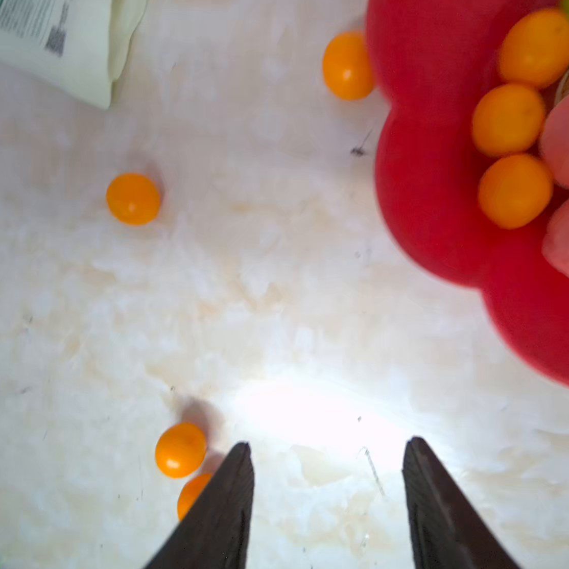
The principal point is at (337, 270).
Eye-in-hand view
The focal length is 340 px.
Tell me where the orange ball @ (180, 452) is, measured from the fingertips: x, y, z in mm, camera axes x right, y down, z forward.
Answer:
(-97, 66, 132)
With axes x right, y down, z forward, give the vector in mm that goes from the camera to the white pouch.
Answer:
(-193, -157, 240)
